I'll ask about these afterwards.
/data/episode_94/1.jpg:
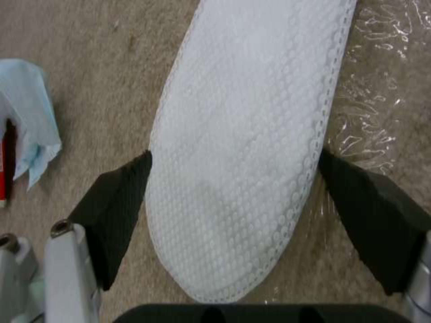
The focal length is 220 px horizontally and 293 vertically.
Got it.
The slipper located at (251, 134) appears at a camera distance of twelve centimetres.
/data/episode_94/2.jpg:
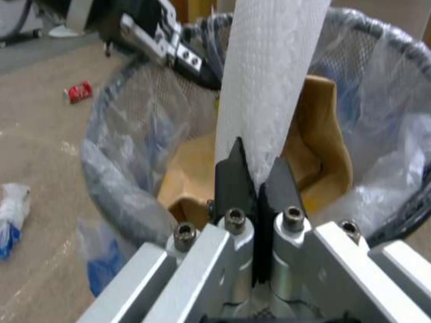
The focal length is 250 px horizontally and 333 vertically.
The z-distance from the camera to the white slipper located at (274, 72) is twelve centimetres.
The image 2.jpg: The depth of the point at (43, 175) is eighty-six centimetres.
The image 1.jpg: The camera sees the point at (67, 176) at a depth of twenty-one centimetres.
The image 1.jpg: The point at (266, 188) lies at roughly eleven centimetres from the camera.
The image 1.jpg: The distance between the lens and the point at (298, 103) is eleven centimetres.
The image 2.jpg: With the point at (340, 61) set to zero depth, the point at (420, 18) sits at one hundred twenty-three centimetres.
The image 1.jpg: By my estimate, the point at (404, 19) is ten centimetres from the camera.
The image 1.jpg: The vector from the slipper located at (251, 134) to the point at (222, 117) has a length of two centimetres.
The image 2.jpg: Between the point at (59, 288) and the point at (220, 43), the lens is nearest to the point at (220, 43).
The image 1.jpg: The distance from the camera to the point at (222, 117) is thirteen centimetres.
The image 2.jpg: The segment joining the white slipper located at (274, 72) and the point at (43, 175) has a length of ninety-six centimetres.
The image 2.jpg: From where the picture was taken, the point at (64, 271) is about sixty-two centimetres away.
